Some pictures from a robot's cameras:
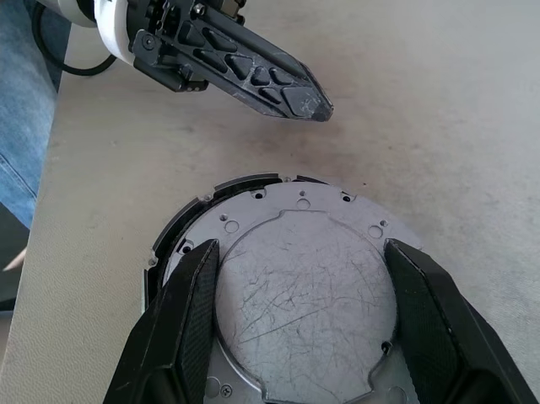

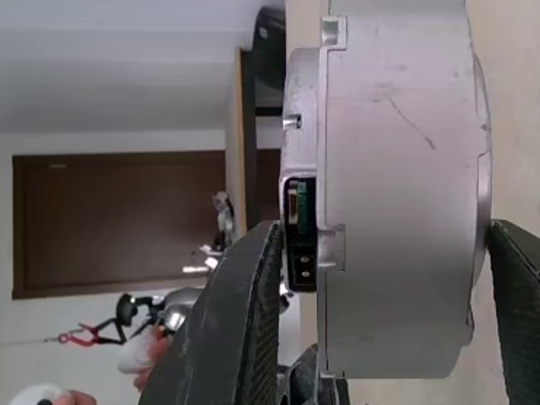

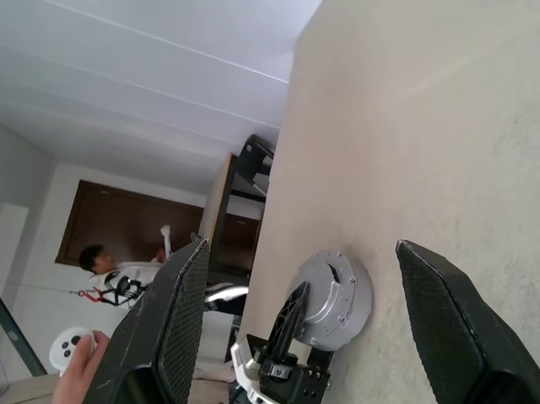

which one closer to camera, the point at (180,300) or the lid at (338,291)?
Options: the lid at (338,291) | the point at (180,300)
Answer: the point at (180,300)
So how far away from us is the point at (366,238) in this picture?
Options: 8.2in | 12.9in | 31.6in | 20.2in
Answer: 12.9in
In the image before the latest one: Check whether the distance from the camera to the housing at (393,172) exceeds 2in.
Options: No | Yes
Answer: Yes
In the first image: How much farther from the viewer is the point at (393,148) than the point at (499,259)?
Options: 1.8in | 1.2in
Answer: 1.8in
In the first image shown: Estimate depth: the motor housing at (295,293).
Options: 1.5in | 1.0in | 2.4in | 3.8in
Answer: 3.8in
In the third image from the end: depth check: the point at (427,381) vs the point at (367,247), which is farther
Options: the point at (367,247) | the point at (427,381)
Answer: the point at (367,247)
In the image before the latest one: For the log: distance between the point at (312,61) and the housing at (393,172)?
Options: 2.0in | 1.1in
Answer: 1.1in
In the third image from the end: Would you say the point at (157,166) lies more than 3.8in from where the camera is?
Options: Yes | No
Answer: Yes
